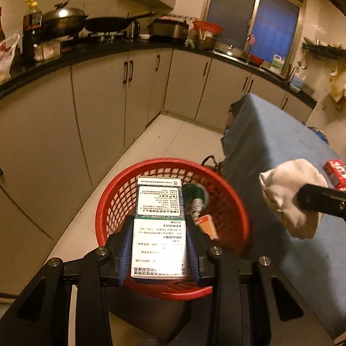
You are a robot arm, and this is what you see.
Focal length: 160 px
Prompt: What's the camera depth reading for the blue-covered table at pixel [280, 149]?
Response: 266 millimetres.

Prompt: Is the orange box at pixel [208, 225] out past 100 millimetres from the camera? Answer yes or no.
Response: Yes.

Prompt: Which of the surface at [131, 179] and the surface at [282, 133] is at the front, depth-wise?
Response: The surface at [131, 179].

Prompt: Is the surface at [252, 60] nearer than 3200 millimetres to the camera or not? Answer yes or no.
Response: Yes.

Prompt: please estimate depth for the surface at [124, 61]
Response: 659 millimetres.

